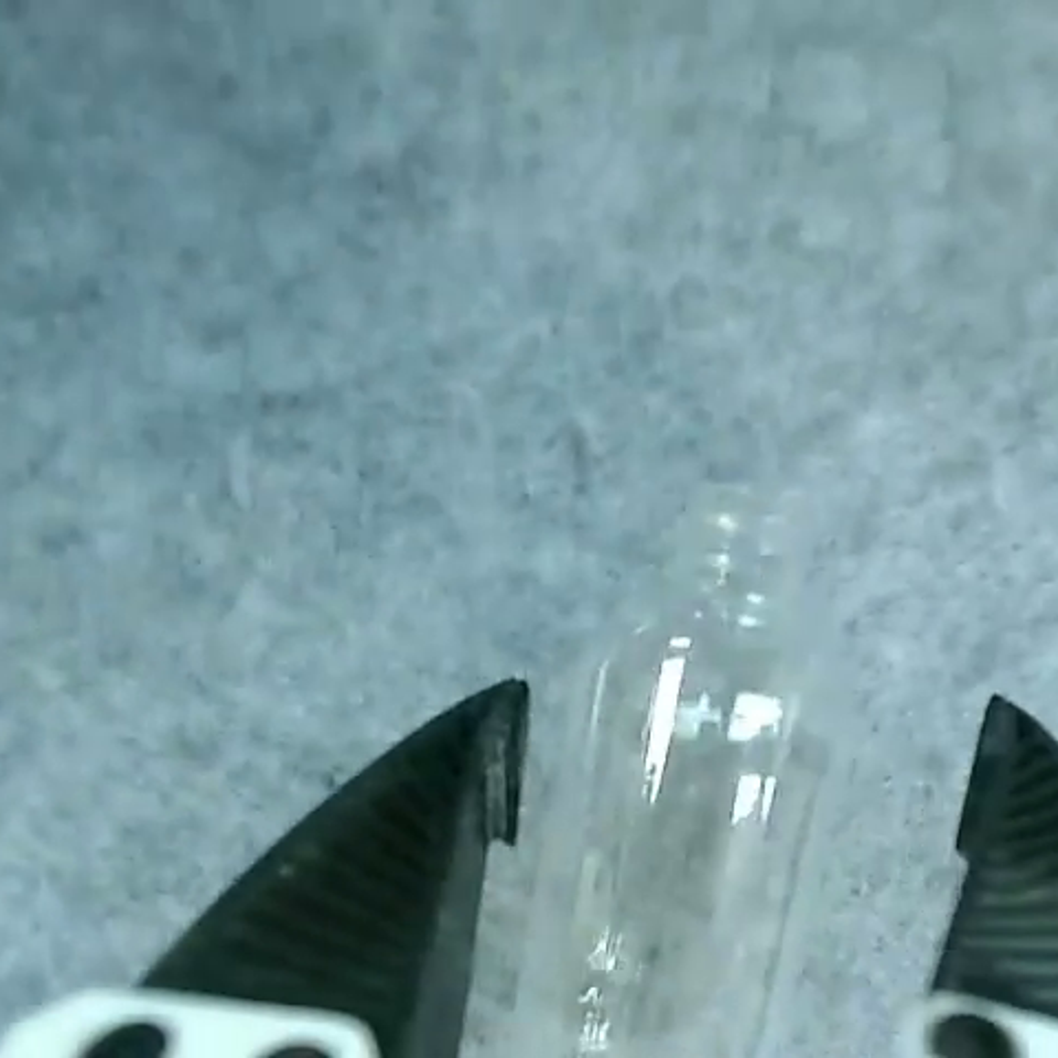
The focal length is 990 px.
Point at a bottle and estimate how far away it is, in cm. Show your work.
Location: (677, 814)
Endpoints: (554, 756), (810, 813)
Size in the image = √((810 - 554)² + (813 - 756)²) = 262 px
True size ≈ 4.5 cm
Depth = focal length · true size / size in the image = 990 · 4.5 / 262 = 17.0 cm
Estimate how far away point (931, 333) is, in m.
0.149
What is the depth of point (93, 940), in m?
0.171
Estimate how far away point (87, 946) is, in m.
0.171
